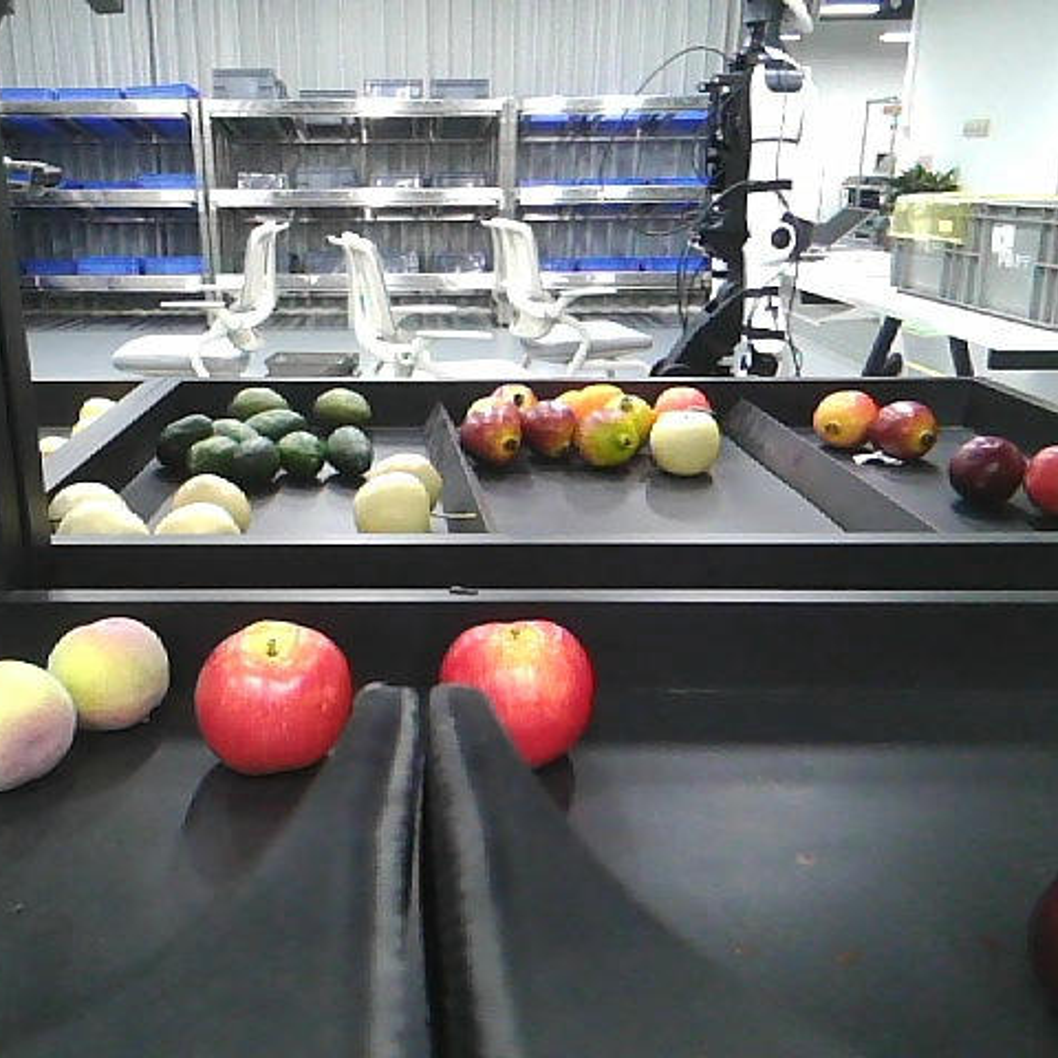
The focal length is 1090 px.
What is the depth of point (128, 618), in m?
0.796
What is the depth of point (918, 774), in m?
0.689
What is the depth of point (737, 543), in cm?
88.9
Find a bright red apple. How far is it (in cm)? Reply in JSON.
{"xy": [492, 430], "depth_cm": 134.5}
